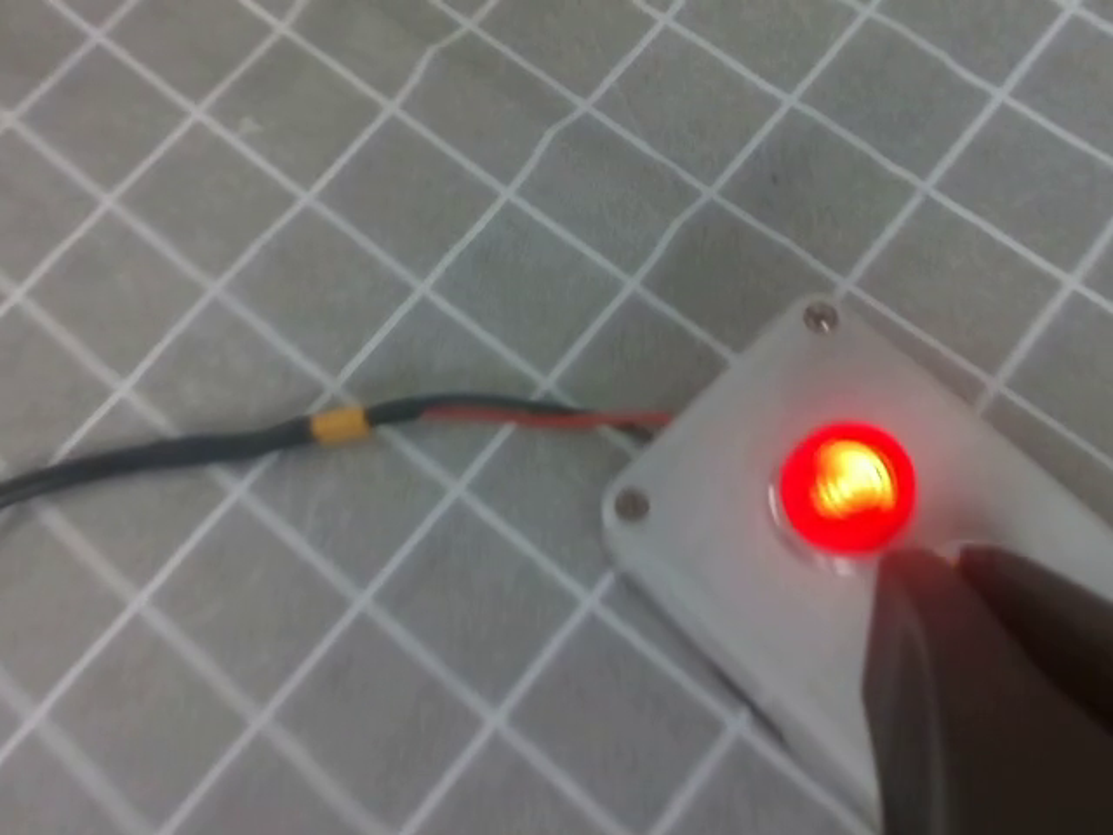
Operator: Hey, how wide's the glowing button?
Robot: The glowing button has a width of 0.03m.
